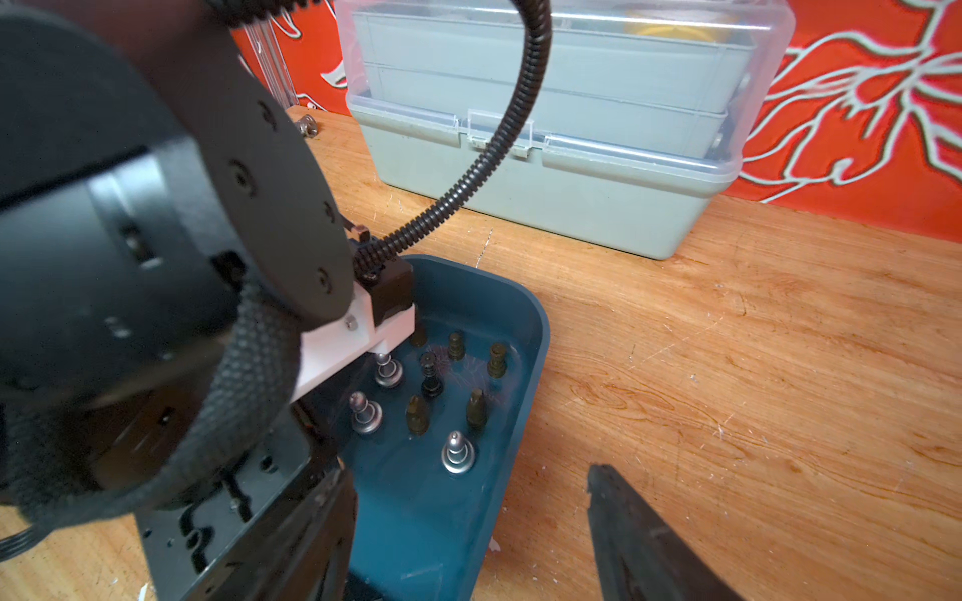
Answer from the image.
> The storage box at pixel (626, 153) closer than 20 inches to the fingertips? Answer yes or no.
Yes
